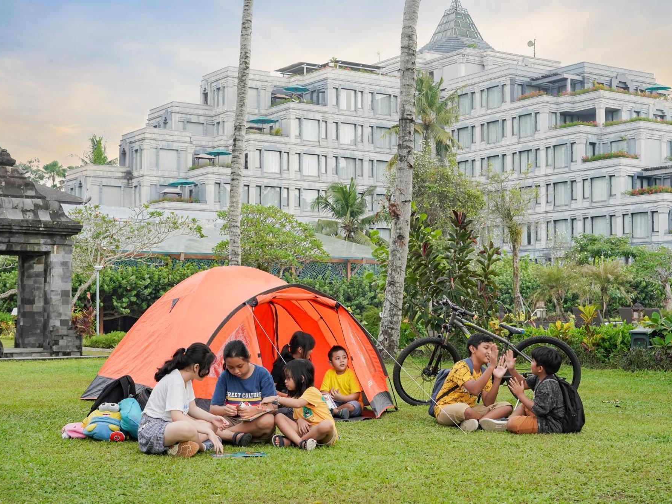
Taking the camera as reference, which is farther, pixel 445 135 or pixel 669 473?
pixel 445 135

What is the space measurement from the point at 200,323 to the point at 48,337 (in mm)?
11360

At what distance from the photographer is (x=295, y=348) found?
32.7 feet

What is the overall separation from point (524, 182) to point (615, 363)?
148 feet

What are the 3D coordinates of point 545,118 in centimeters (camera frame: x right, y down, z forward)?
(1404, -891, 5898)

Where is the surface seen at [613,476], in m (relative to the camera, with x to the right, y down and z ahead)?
(2.09, 1.69, 6.62)

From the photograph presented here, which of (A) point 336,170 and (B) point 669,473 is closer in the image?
(B) point 669,473

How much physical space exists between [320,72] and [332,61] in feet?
10.4

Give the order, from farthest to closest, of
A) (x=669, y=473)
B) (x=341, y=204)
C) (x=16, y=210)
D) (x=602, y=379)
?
(x=341, y=204)
(x=16, y=210)
(x=602, y=379)
(x=669, y=473)

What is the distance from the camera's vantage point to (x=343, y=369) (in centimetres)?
997

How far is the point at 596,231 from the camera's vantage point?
56184 millimetres

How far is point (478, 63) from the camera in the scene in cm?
6915

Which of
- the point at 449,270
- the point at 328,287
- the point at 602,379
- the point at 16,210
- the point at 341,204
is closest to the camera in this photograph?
the point at 602,379

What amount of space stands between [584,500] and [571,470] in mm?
881

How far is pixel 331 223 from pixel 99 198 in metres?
19.7

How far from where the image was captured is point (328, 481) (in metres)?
6.57

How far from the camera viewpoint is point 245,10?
19424mm

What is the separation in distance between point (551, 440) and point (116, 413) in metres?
4.12

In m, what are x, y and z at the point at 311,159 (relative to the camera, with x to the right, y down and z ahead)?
(-1.70, -6.49, 62.19)

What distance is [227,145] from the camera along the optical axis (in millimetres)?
62283

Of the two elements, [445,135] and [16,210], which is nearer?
[16,210]

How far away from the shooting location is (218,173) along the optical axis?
59.3 meters

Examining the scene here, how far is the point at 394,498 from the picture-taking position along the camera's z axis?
605 cm
